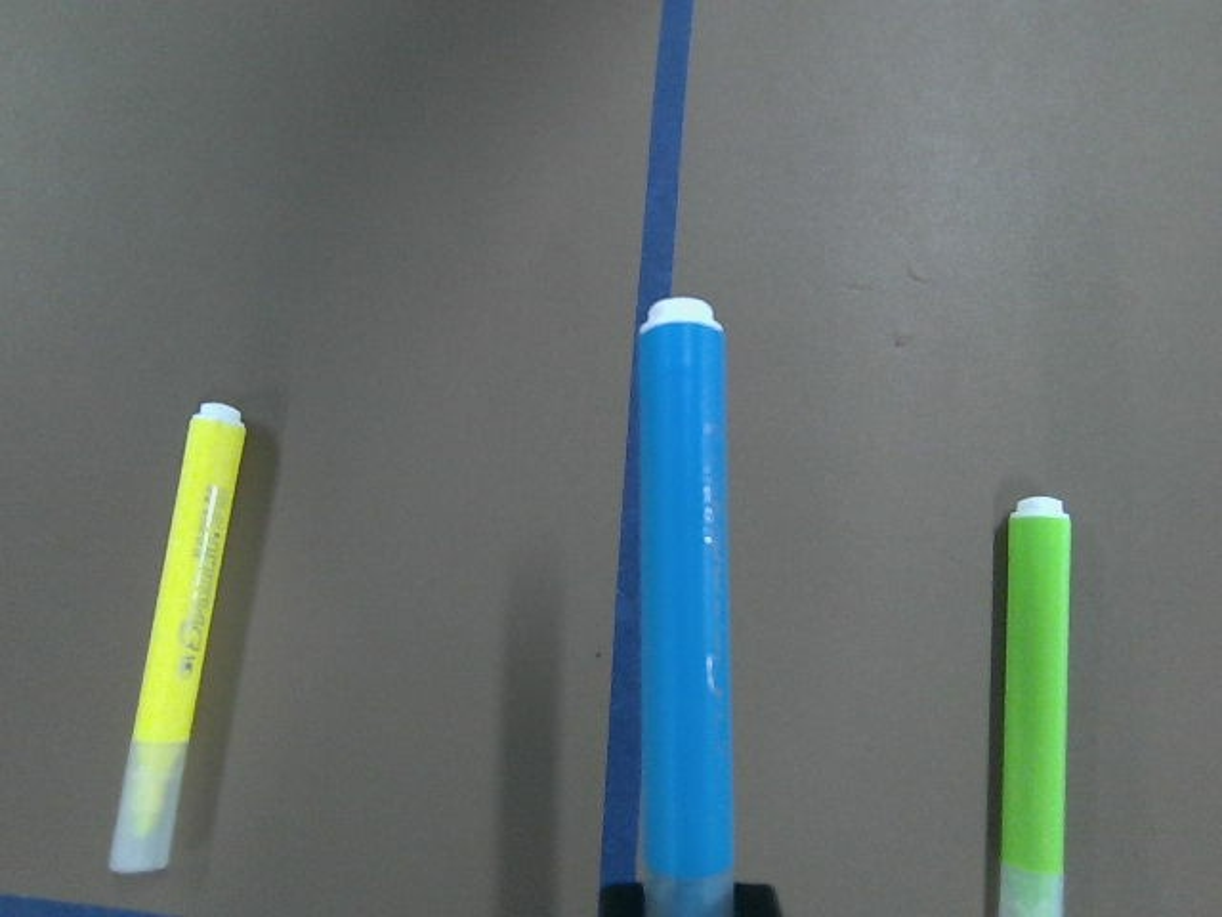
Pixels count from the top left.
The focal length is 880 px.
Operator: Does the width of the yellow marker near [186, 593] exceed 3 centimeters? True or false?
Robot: False
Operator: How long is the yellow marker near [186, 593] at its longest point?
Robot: About 13.5 centimeters
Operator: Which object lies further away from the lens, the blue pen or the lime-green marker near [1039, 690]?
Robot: The lime-green marker
